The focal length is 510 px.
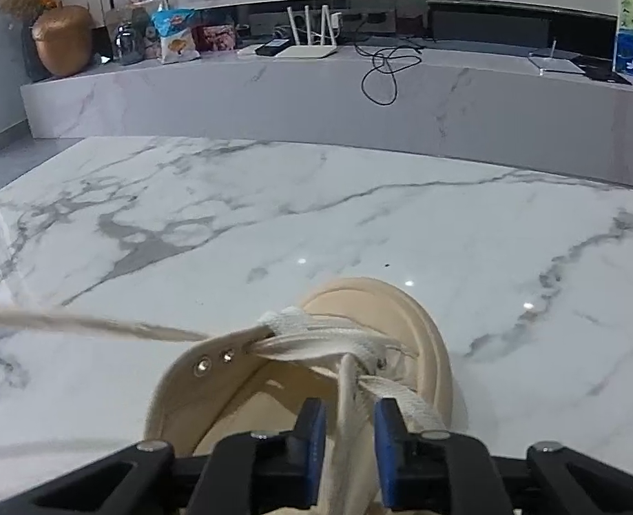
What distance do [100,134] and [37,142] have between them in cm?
54.4

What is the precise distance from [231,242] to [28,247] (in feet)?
0.820

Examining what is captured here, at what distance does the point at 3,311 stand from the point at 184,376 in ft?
1.091

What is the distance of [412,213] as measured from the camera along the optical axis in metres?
0.490

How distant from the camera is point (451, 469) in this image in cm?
8.5

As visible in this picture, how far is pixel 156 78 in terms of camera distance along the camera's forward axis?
76.47 inches

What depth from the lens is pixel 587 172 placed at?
143.0 cm

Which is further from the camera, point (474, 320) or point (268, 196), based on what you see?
point (268, 196)

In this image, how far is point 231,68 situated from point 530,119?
41.33 inches

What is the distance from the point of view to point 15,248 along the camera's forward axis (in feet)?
1.712

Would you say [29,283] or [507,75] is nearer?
[29,283]

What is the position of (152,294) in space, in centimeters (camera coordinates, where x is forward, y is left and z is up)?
(41.8, 13.8, -2.9)

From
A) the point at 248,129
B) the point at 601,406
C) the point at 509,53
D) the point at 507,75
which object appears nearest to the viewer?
the point at 601,406

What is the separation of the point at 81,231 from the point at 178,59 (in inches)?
64.79

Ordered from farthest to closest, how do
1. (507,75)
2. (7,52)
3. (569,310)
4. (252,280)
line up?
(7,52)
(507,75)
(252,280)
(569,310)

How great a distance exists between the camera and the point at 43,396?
12.75 inches

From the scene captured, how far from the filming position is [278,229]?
1.602 feet

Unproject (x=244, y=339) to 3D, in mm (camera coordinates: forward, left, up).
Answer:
(204, 29, -33)

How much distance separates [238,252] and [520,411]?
27.8 centimetres

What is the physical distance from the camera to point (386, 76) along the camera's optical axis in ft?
5.116

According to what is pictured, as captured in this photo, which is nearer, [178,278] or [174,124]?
[178,278]

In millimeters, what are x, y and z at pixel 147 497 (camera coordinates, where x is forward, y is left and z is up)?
(74, 28, -38)

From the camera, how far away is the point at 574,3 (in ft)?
4.592
